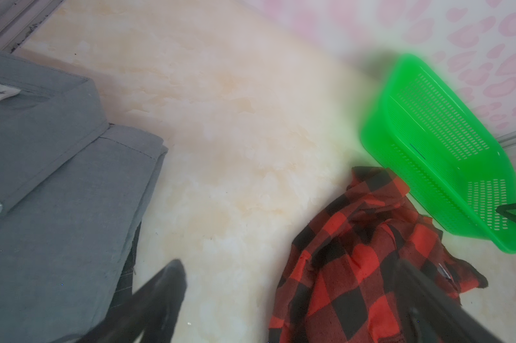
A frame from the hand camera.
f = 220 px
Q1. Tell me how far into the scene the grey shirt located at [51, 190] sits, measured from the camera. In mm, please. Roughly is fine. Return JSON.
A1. {"result_mm": 181}

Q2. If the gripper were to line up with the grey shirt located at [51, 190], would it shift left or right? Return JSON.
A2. {"result": "left"}

